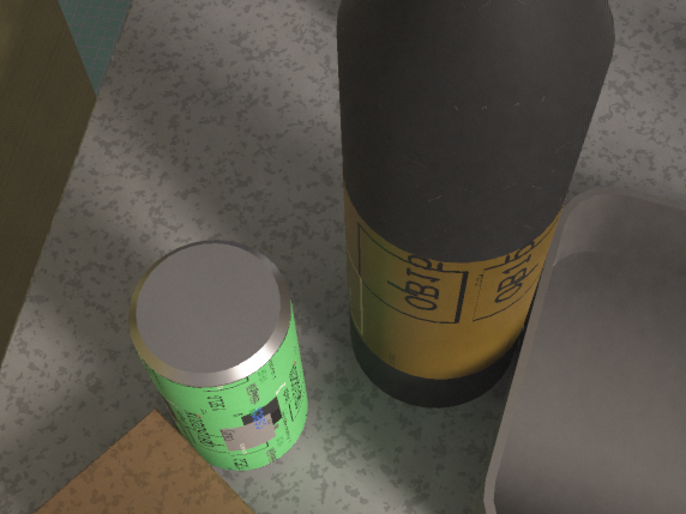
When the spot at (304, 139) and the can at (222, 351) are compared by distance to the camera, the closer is the can at (222, 351).
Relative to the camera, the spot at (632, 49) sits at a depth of 603 millimeters.
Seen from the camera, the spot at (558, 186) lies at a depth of 338 millimeters.
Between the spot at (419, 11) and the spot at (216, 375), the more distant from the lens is the spot at (216, 375).
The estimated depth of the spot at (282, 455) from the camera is 479 millimeters.
